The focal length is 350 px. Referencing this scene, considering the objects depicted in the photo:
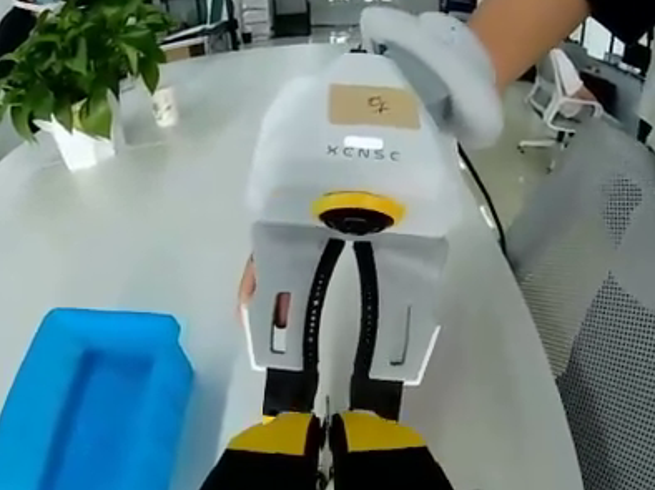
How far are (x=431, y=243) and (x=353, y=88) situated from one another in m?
0.08

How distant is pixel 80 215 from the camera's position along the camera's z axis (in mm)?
402

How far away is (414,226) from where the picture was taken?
11.6 centimetres

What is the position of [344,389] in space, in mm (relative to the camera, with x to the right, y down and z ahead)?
(12, 95, 217)

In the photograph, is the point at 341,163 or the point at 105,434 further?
the point at 105,434

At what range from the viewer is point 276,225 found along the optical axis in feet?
0.49

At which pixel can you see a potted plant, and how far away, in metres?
(73, 55), 0.342 metres

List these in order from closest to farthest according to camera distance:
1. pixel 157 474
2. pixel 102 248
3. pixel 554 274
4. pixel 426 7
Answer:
pixel 157 474
pixel 554 274
pixel 102 248
pixel 426 7

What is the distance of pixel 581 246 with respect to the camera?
0.24 m

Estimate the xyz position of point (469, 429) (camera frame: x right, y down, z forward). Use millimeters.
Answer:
(91, 116, 187)

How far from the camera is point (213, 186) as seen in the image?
427 mm

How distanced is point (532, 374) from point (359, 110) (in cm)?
22.6

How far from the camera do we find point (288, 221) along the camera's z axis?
0.12 meters

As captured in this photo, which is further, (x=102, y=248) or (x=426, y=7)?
(x=426, y=7)

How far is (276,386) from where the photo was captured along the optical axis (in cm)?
14.1

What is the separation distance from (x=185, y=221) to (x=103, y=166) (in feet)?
0.99

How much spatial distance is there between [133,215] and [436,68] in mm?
403

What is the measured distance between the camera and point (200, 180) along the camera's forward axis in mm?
445

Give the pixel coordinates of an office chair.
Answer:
[649, 352]
